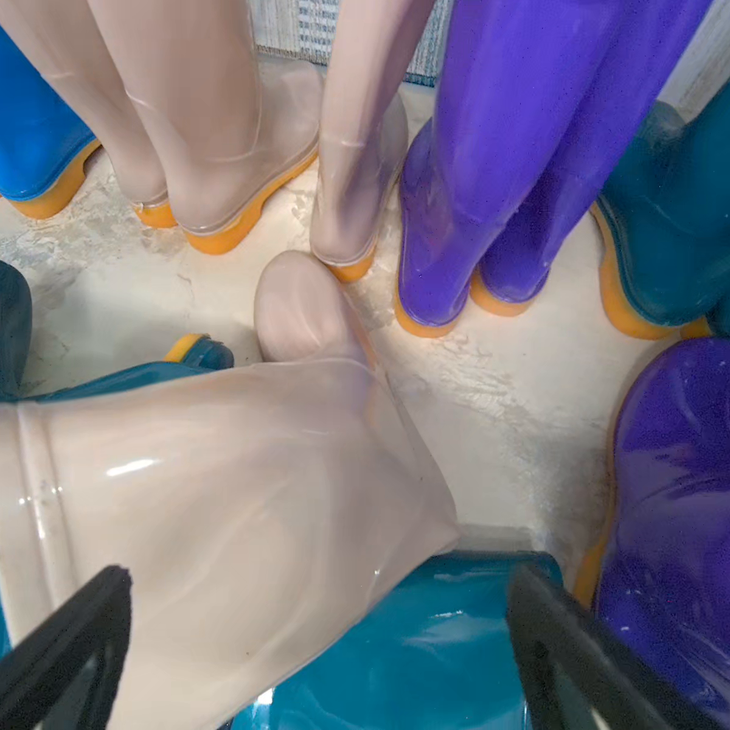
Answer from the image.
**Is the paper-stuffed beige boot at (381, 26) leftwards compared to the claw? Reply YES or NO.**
NO

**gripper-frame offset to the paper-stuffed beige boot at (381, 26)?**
right 2.6 cm, up 13.2 cm, forward 16.6 cm

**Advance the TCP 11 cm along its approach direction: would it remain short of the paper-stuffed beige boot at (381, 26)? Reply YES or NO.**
YES

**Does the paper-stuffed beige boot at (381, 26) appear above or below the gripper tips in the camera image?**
above

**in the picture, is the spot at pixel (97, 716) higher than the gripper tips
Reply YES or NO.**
NO

